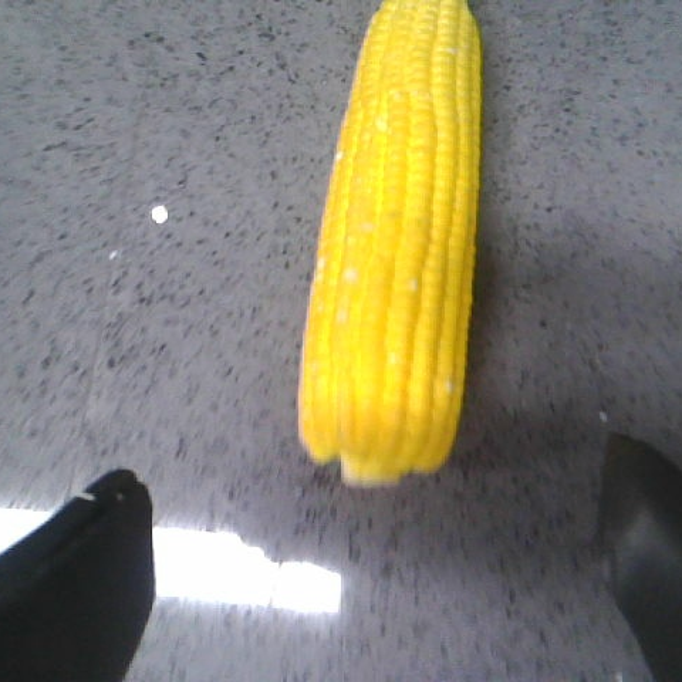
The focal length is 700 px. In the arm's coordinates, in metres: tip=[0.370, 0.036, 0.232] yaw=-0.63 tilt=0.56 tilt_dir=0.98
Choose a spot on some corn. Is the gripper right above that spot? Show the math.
Corn: at (392, 284)
Spot straight below the gripper: (392, 492)
Offset right in the picture ≈ 0.002 m
Offset up in the picture ≈ 0.061 m
Picture right, in the arm's axes = (cos(yaw), sin(yaw)) = (cos(-0.63), sin(-0.63)) = (0.808, -0.589)
Picture up, in the arm's axes = (-sin(yaw), cos(yaw)) = (0.589, 0.808)
Move = offset right · picture right + offset up · picture up = 0.002 · (0.808, -0.589) + 0.061 · (0.589, 0.808) = (0.038, 0.048) m
Goal = tip + move = (0.370, 0.036) + (0.038, 0.048) = (0.408, 0.084) m
Distance to move = √(0.038² + 0.048²) = 0.061 m
Lined up (within 0.02 m)? 0.061 ≥ 0.02, so no
